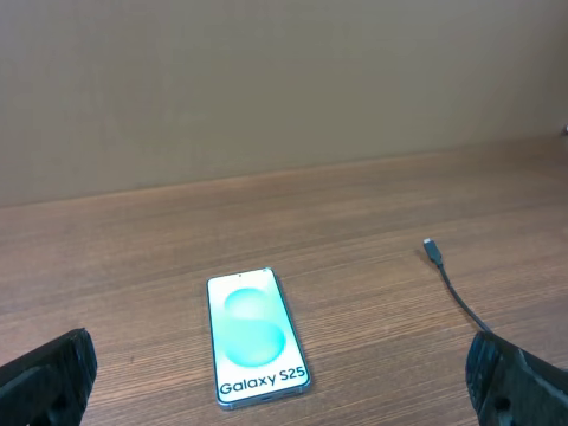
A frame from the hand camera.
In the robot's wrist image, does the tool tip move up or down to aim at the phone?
down
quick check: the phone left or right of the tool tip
left
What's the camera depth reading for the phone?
30.1 centimeters
